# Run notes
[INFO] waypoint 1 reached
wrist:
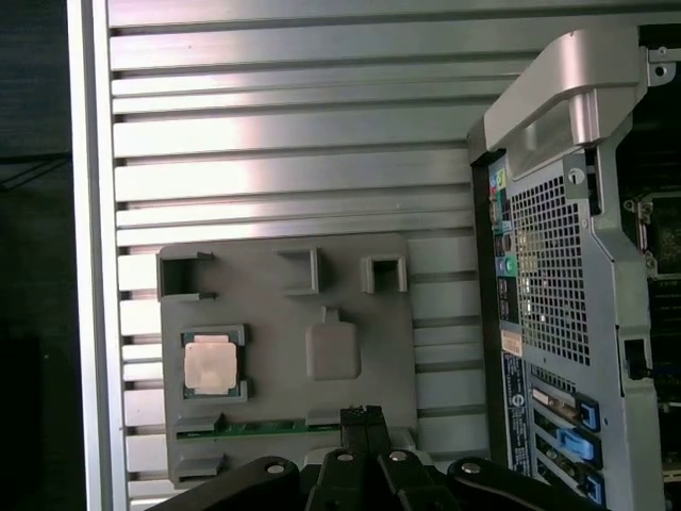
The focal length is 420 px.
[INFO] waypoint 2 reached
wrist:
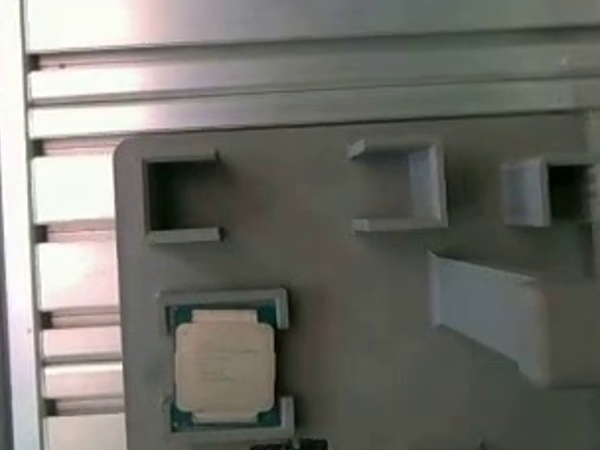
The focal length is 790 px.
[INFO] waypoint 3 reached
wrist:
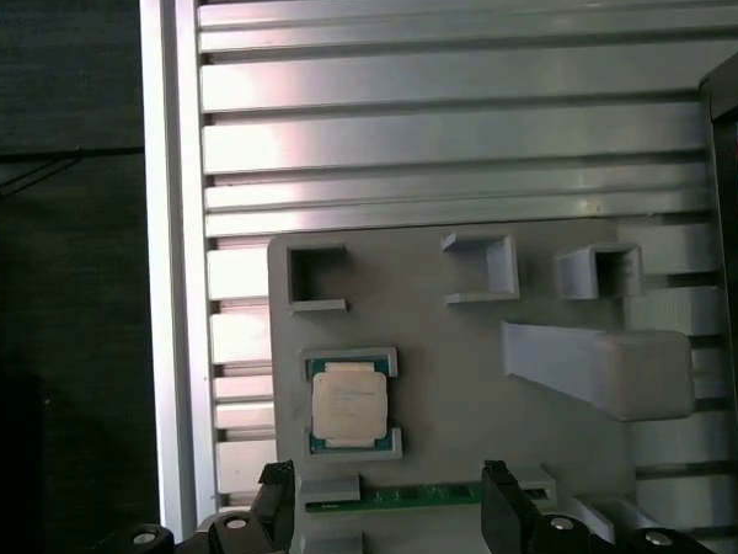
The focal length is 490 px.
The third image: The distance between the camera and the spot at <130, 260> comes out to 45.3 inches.
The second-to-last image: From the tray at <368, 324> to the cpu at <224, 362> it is 2.7 inches.
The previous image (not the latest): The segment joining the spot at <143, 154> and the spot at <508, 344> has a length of 6.3 inches.
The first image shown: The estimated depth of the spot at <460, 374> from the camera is 14.8 inches.
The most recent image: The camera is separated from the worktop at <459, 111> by 12.5 inches.
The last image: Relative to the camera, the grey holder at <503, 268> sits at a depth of 10.7 inches.
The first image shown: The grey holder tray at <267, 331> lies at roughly 14.5 inches from the camera.
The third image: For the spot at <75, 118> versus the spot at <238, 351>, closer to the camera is the spot at <238, 351>.
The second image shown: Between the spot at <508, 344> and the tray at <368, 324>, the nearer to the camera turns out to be the spot at <508, 344>.
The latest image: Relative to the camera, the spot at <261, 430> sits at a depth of 11.8 inches.
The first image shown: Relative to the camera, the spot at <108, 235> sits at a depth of 14.8 inches.
